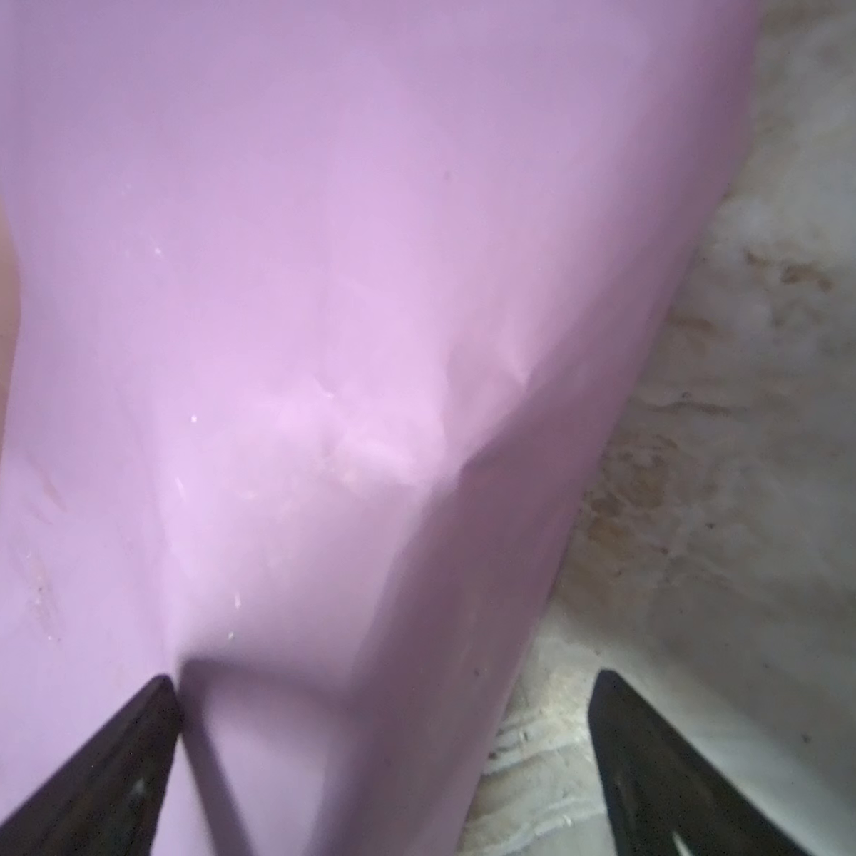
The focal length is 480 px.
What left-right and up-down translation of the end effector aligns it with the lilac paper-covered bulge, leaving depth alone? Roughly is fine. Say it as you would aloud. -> Two millimetres left, eighty-two millimetres up.
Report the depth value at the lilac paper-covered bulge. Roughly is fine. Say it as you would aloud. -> Fifty-five millimetres.
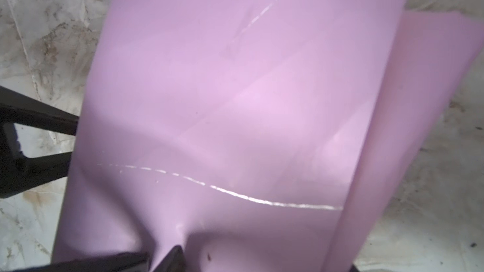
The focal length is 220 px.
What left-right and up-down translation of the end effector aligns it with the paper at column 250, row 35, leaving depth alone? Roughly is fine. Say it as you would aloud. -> Zero millimetres left, eighty-one millimetres up.
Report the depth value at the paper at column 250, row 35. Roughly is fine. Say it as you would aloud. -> Seventy-three millimetres.
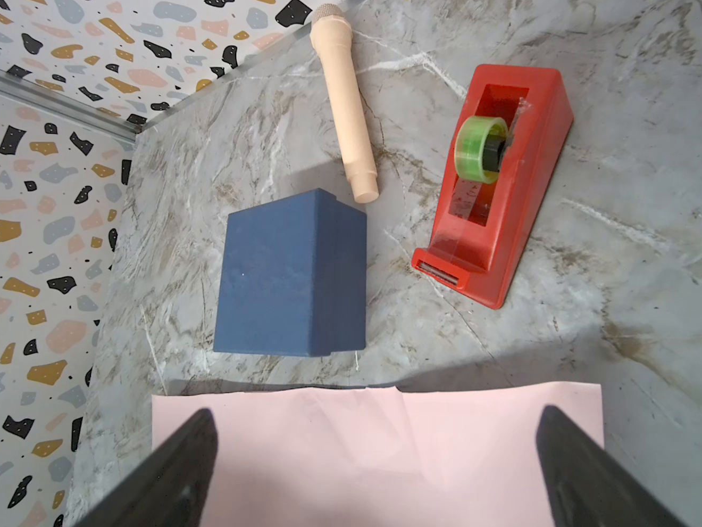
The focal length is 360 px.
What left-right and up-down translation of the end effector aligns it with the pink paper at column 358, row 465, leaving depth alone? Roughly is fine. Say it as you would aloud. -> Fourteen millimetres left, two hundred thirty-one millimetres down.
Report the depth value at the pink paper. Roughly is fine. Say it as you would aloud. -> Three hundred thirteen millimetres.
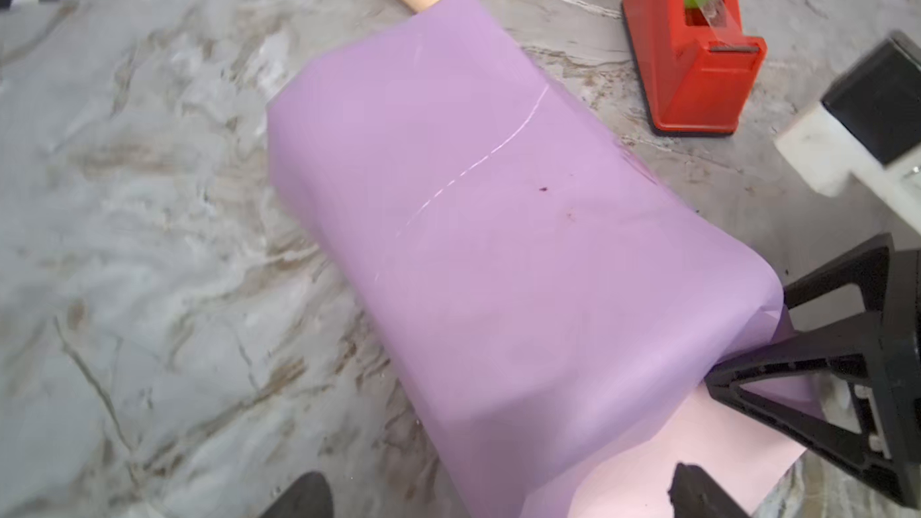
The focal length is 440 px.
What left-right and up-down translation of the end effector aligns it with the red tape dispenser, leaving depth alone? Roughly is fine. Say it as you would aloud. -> One hundred twenty-eight millimetres right, sixty millimetres up.
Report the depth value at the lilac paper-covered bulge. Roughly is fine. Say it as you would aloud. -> One hundred sixty-three millimetres.
